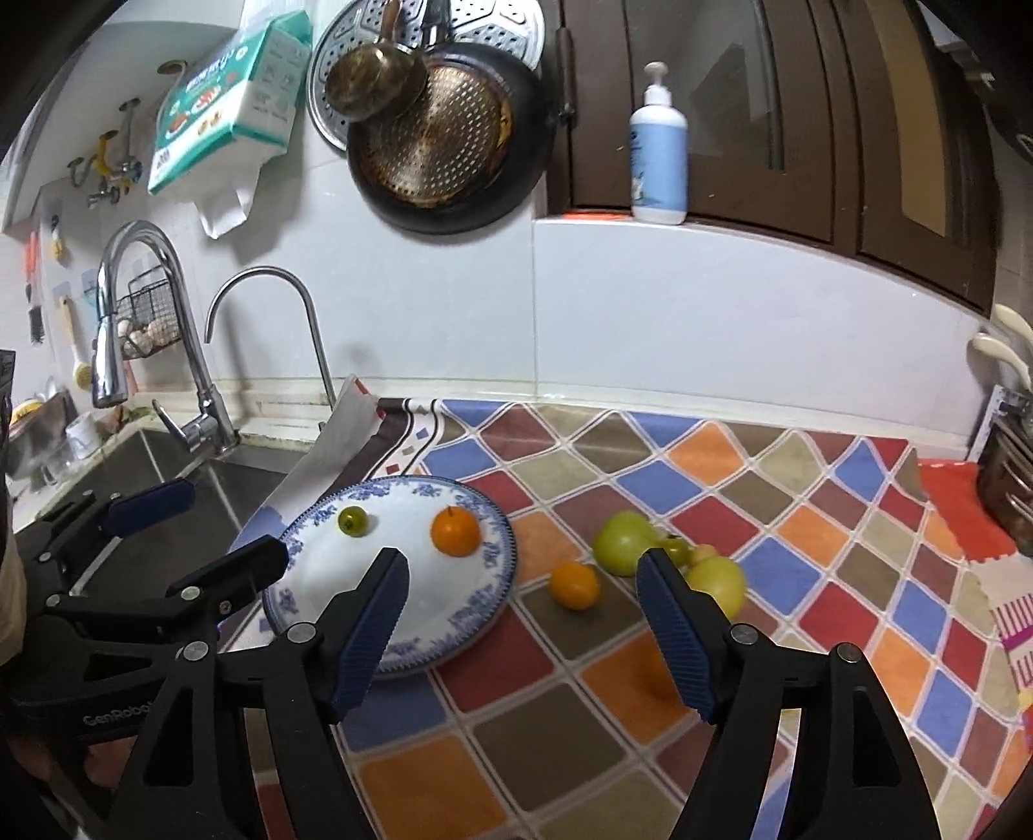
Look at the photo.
Jaw opening for the lone orange?
~1.5 in

Estimate how far from the lens the plate is.
~11.7 in

Report the depth value at the small green fruit.
~12.7 in

Which is farther out, the cloth or the lone orange?
the cloth

